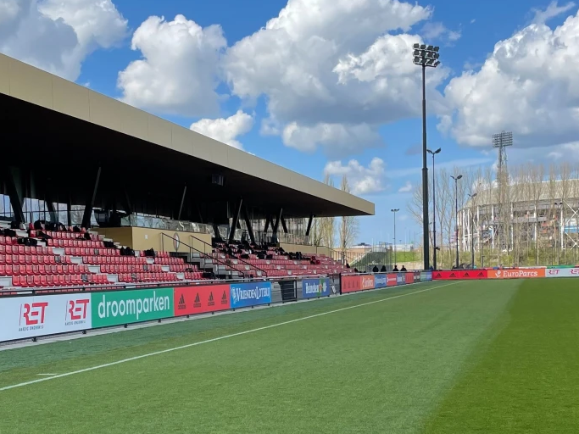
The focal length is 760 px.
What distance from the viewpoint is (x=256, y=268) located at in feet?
136

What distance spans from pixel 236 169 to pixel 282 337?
21.1m

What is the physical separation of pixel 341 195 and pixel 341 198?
0.26 m

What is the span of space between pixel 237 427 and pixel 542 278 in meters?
55.5

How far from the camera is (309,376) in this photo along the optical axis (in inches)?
410

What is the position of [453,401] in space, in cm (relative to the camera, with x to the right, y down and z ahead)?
(178, 200, 829)

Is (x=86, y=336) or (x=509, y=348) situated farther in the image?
(x=86, y=336)

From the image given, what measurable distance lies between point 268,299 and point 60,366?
17.6 meters

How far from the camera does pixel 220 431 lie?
23.1 ft

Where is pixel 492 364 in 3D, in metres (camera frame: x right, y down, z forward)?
(2.97, 2.16, 11.14)

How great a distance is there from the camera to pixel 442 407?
26.2 feet

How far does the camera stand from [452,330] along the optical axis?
16900 mm

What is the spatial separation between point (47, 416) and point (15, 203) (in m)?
26.1

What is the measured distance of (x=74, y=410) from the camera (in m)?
8.31

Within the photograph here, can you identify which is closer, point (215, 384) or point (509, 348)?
point (215, 384)

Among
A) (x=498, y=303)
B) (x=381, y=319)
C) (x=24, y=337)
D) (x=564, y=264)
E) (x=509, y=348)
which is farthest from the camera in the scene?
(x=564, y=264)

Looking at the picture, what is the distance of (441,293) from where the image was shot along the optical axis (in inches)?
1366

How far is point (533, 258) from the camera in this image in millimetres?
76606

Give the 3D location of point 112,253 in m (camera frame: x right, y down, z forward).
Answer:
(-7.15, 1.48, 30.36)

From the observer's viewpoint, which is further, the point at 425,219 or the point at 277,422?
the point at 425,219

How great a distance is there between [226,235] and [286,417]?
2010 inches

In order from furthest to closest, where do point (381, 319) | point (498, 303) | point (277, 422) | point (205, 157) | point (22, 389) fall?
point (205, 157) > point (498, 303) > point (381, 319) > point (22, 389) > point (277, 422)

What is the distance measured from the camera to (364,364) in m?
11.5
